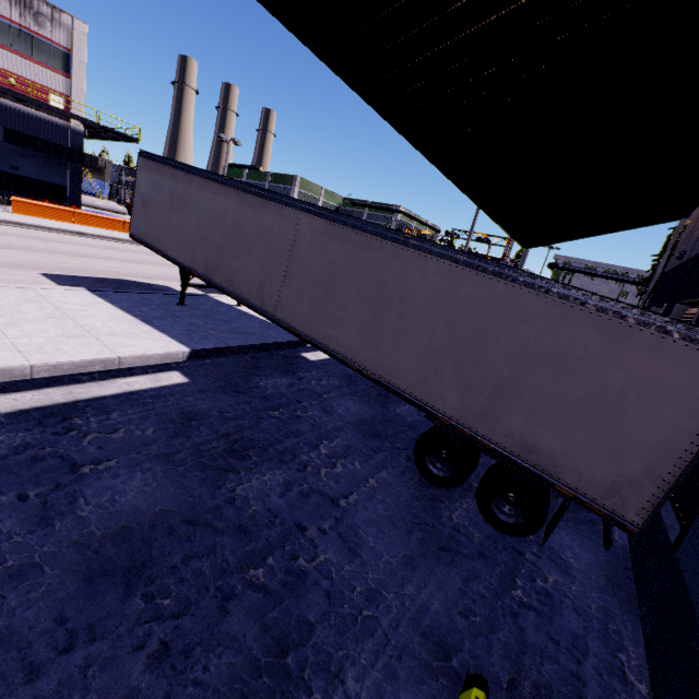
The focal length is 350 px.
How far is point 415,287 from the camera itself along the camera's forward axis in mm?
6316

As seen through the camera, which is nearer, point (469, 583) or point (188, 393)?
point (469, 583)

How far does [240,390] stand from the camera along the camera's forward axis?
25.2ft

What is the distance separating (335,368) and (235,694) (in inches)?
317

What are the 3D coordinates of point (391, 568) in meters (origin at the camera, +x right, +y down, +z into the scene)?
(0.55, 2.85, 4.55)

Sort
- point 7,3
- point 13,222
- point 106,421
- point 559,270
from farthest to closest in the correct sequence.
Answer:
point 559,270 → point 7,3 → point 13,222 → point 106,421

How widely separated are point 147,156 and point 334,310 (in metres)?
8.78

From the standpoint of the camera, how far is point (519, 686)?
144 inches

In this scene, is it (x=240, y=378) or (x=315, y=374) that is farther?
(x=315, y=374)

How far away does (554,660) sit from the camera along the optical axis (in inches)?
159

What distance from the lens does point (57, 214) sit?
2442cm

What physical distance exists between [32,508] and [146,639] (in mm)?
2067

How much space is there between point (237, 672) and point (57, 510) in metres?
2.68

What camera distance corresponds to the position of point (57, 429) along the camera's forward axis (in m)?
5.07

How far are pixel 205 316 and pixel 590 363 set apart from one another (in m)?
9.62

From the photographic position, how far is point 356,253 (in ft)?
22.9

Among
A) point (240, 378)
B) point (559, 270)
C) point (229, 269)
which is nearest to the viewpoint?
point (240, 378)

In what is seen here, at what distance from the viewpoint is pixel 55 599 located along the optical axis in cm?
318

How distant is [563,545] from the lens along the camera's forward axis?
6.01m

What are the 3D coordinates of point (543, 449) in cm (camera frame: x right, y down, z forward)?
(297, 153, 536)

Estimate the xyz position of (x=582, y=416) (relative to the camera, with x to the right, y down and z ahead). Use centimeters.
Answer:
(336, 97, 503)

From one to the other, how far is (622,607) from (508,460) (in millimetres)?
2488
